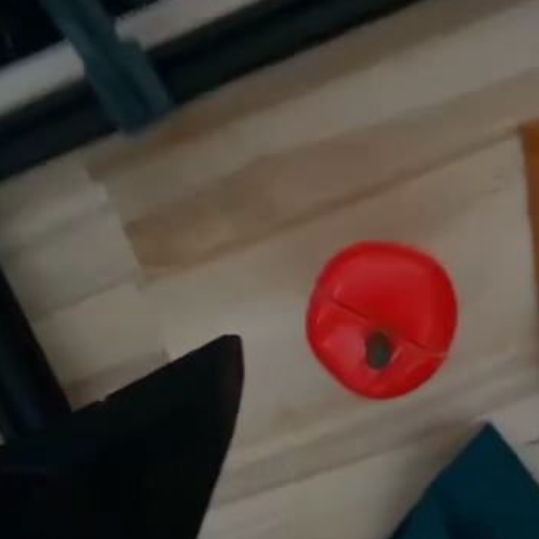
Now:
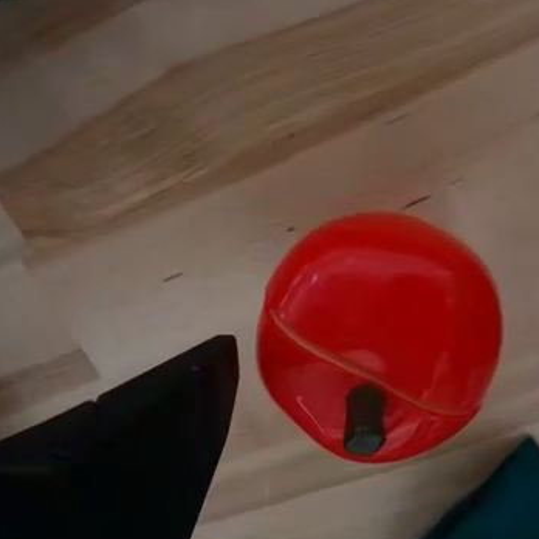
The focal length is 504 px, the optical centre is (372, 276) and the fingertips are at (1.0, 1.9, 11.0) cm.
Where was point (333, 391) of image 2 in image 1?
[359, 341]
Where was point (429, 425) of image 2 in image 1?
[419, 359]
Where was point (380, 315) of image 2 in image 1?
[388, 292]
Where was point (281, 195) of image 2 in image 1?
[317, 240]
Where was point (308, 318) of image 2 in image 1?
[345, 294]
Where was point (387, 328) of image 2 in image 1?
[392, 300]
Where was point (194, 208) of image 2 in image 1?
[260, 247]
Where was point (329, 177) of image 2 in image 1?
[349, 228]
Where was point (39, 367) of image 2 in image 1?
[129, 364]
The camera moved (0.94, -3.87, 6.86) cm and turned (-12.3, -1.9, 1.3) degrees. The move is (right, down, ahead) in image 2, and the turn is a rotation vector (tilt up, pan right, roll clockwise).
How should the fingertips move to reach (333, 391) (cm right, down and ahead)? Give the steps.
Same point in image 1: (359, 341)
Lens distortion: small
With the camera's turn undone = (359, 341) rotated by (12.3, 1.9, -1.3) degrees = (376, 232)
Shift in y = 232 - 391 = -159 px
Pixels from centre = 232 - 276 = -44 px
Depth = (focal length · move down - pixels from centre · move ahead) / shift = (504 · (-3.87) - (-44) · 6.86) / (-159) = (-1950.48 - (-301.84)) / (-159) = -1648.64 / (-159) = 10.4 cm
Right of the camera = (x - centre x) · depth / focal length = (333 - 372) · 10.4 / 504 = -0.8 cm
Down from the camera = (y - centre y) · depth / focal length = (391 - 276) · 10.4 / 504 = 2.4 cm
From the fingertips = (right, down, depth) - fingertips = (-0.8, 2.4, 10.4) - (1.0, 1.9, 11.0) = (-1.8, 0.5, -0.6) cm
Would closing now pinch that exact spot? yes
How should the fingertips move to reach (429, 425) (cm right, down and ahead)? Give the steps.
Same point in image 1: (419, 359)
Lens distortion: small
With the camera's turn undone = (419, 359) rotated by (12.3, 1.9, -1.3) degrees = (436, 249)
Shift in y = 249 - 425 = -176 px
Pixels from centre = 249 - 276 = -27 px
Depth = (focal length · move down - pixels from centre · move ahead) / shift = (504 · (-3.87) - (-27) · 6.86) / (-176) = (-1950.48 - (-185.22)) / (-176) = -1765.26 / (-176) = 10.0 cm
Right of the camera = (x - centre x) · depth / focal length = (429 - 372) · 10.0 / 504 = 1.1 cm
Down from the camera = (y - centre y) · depth / focal length = (425 - 276) · 10.0 / 504 = 3.0 cm
From the fingertips = (right, down, depth) - fingertips = (1.1, 3.0, 10.0) - (1.0, 1.9, 11.0) = (0.1, 1.1, -1.0) cm
Would closing now pinch that exact spot? yes
